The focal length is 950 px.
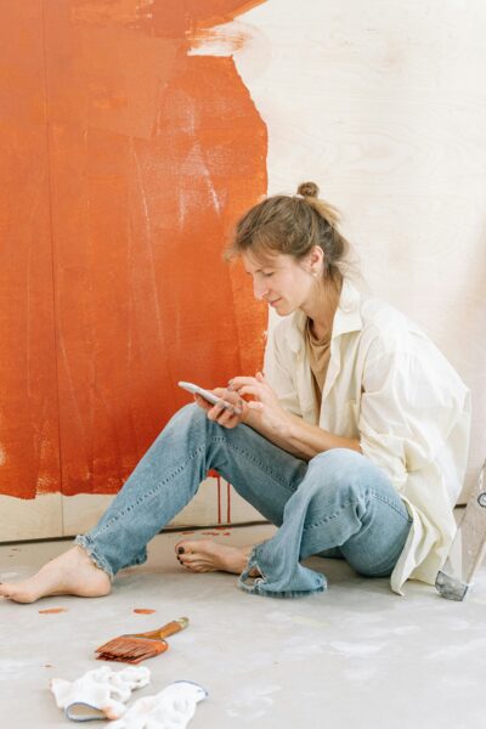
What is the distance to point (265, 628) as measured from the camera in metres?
1.90

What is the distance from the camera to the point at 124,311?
2607mm

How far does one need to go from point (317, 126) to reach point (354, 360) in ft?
2.91

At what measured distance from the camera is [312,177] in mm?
2721

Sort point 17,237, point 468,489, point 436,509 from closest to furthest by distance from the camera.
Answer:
point 436,509 < point 17,237 < point 468,489

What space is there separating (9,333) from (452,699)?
59.4 inches

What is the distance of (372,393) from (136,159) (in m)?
0.99

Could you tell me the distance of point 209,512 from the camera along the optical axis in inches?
108

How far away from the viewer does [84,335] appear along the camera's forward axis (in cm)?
258

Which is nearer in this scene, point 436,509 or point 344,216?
point 436,509

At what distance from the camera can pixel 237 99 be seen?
2.64m

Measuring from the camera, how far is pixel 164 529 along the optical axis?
2.72 meters

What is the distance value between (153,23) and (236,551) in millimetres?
1409

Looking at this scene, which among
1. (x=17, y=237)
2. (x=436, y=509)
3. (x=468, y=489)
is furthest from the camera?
(x=468, y=489)

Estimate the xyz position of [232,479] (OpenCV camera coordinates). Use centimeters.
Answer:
(-2, 27, 226)

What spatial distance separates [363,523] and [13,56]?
1.49 meters

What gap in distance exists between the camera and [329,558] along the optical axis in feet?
7.88

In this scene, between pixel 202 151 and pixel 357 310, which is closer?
pixel 357 310

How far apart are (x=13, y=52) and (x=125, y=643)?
1539 millimetres

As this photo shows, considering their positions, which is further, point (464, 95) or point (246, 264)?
point (464, 95)

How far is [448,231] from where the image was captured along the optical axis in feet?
9.46

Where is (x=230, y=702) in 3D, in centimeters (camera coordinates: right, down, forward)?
(-2, 56, 156)

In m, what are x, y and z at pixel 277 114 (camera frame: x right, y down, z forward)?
(0.10, -0.71, 2.67)
